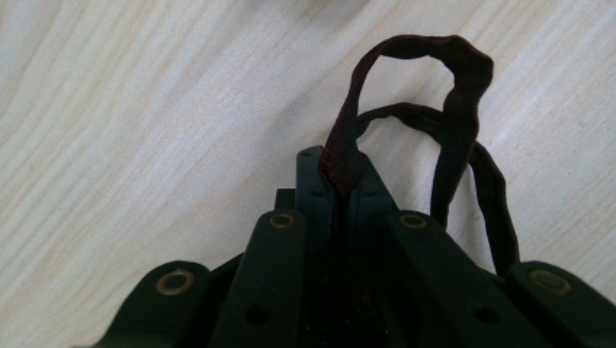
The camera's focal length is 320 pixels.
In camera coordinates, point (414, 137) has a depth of 10.9 cm.
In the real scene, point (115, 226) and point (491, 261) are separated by 13.9 cm, point to point.
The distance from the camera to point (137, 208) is 12.0 cm.
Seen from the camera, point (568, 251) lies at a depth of 10.6 cm.
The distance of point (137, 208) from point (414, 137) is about 10.6 cm.
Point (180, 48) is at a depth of 11.6 cm.
